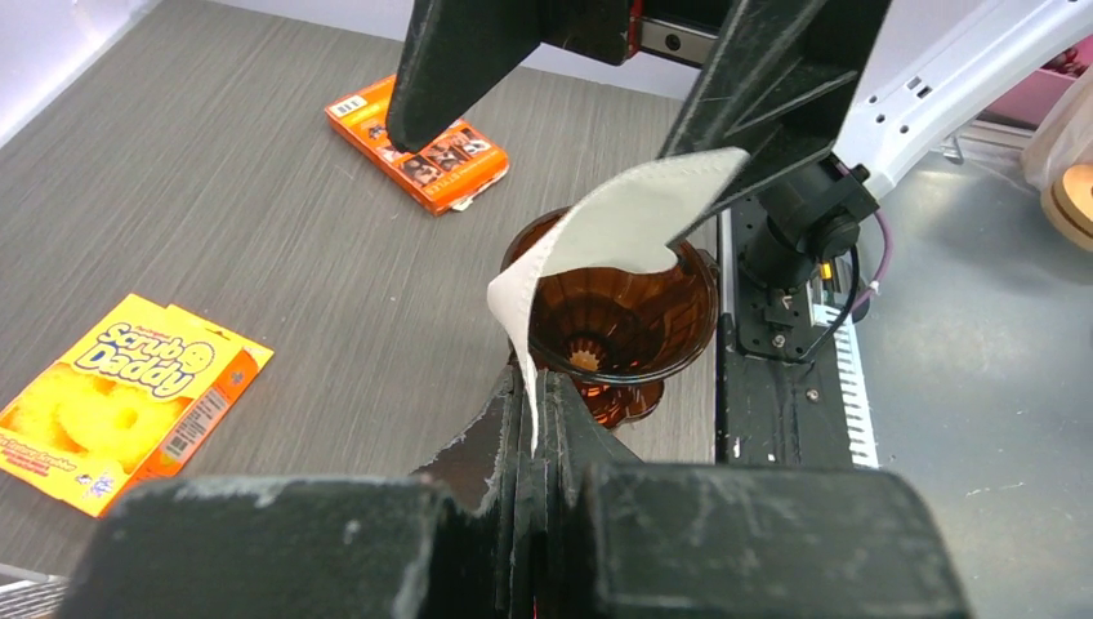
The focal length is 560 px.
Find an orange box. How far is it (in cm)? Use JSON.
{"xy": [115, 413], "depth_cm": 37.1}
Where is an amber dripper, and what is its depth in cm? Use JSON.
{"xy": [624, 325], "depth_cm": 32.2}
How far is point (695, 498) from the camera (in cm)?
3.3
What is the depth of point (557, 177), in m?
0.598
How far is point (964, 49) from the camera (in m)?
0.378
